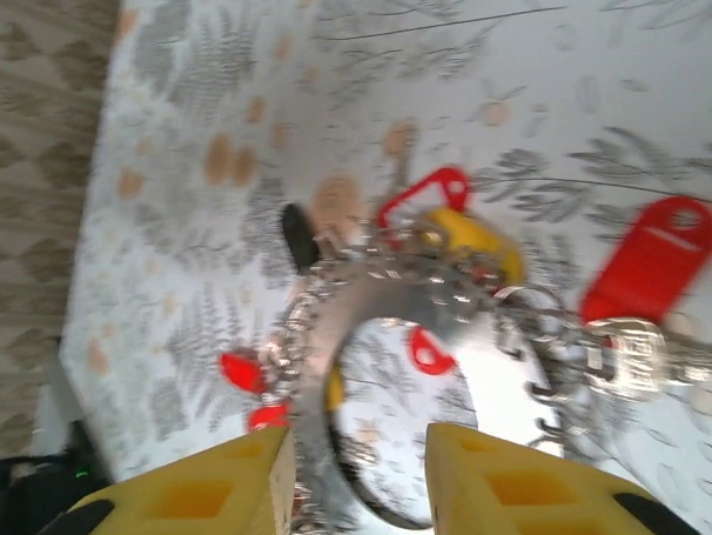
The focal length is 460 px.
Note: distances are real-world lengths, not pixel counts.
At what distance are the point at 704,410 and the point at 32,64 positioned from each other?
0.77 meters

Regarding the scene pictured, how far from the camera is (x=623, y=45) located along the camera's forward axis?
14.7cm

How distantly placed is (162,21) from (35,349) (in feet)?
1.74

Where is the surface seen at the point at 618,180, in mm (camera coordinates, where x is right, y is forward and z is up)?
(83, 144, 27)

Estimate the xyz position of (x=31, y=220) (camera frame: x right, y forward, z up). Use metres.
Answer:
(-0.464, 0.647, 0.067)

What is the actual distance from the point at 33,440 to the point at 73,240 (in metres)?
0.33

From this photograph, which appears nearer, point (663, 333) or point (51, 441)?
point (663, 333)

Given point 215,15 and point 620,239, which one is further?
point 215,15

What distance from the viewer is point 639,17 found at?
0.473ft

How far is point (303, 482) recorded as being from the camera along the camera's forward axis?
9.14 inches

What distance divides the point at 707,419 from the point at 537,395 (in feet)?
0.15

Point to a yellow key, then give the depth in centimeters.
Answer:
[482, 242], 17.7 centimeters

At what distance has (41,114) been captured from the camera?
2.037 feet

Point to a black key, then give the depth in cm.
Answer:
(296, 233), 25.9 cm

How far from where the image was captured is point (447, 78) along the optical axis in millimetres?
197

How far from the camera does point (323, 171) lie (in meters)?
0.25

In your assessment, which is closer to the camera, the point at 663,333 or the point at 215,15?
the point at 663,333

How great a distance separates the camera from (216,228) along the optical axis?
33.5 centimetres

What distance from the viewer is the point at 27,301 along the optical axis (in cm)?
67.0
